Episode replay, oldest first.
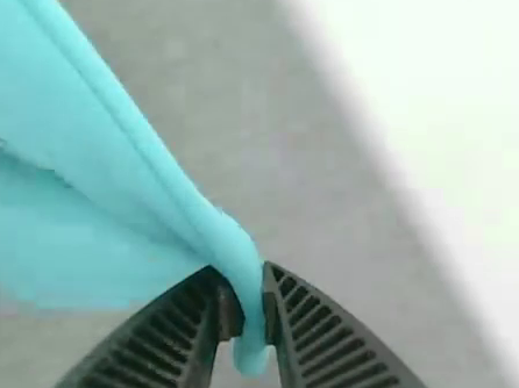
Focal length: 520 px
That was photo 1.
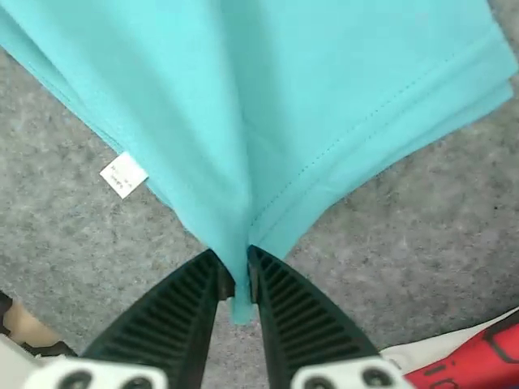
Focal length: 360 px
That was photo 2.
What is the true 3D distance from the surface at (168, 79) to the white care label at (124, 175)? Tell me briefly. Roughly 58 millimeters.
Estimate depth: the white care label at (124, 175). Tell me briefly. Its depth is about 169 millimeters.
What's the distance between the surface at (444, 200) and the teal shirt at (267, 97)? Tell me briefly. approx 97 millimeters
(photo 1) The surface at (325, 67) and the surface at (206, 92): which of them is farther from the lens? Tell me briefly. The surface at (325, 67) is the more distant one.
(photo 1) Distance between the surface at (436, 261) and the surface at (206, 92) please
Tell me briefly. Close to 304 millimeters.
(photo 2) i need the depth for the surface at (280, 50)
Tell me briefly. 137 millimeters or so.
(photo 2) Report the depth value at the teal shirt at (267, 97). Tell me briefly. The teal shirt at (267, 97) sits about 144 millimeters away.
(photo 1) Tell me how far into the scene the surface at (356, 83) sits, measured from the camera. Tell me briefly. I'd estimate 509 millimeters.
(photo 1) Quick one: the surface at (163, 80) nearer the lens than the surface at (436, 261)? Yes
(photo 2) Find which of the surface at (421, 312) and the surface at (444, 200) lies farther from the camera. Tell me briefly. It would be the surface at (421, 312).
